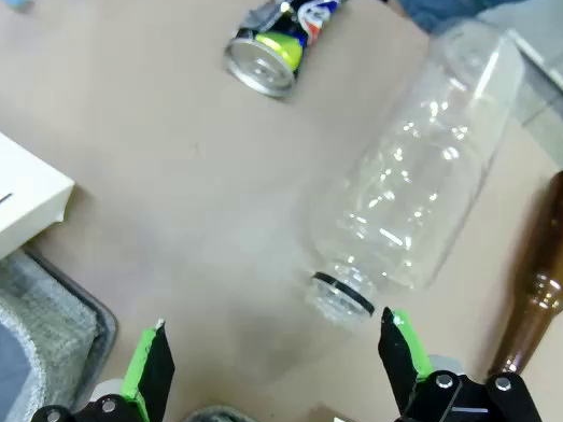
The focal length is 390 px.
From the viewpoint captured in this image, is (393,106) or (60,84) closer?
(60,84)

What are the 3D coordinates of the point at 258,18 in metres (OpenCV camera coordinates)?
(-0.014, -0.126, 0.235)

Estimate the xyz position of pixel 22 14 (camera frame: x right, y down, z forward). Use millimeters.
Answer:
(-195, -155, 225)

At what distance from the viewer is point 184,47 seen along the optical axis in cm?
24.4

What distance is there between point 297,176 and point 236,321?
0.10m

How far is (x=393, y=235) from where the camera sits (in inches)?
9.93

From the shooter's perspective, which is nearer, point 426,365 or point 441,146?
point 426,365

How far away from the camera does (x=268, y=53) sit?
0.749 feet

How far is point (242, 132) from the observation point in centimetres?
24.3

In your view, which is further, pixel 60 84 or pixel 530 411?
pixel 60 84

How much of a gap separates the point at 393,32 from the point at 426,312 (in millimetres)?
212

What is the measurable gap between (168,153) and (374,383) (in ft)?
0.65

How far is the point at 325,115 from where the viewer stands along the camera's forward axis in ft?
0.84

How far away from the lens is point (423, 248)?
0.840 feet

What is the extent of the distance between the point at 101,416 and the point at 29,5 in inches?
11.66

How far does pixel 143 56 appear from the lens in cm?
23.8

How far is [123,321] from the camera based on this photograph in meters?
0.21
